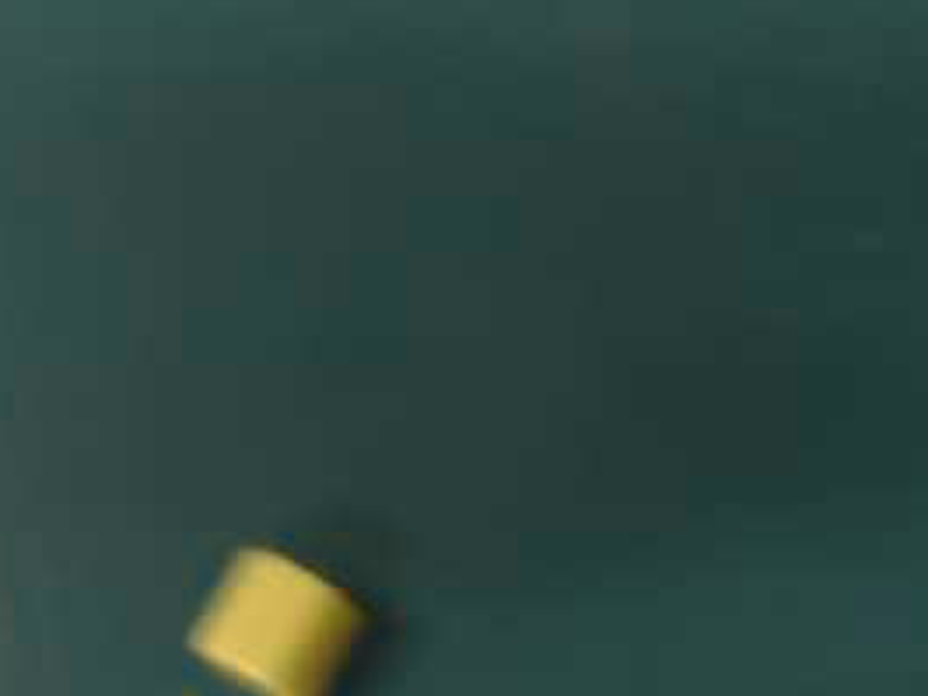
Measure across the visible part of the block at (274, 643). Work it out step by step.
True span: about 1.6 cm
Endpoints: (249, 690), (316, 571)
Span in pixels = sqrt((316 - 249)^2 + (690 - 571)^2) = 137 px
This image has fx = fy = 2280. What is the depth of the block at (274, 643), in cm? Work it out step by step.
Depth = focal length * true span / span in pixels = 2280 * 1.6 / 137 = 26.6 cm
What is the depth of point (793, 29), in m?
0.304
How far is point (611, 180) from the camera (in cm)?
29.7
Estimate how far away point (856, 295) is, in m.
0.298
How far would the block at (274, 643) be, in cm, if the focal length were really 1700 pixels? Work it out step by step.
Depth = focal length * true span / span in pixels = 1700 * 1.6 / 137 = 19.9 cm
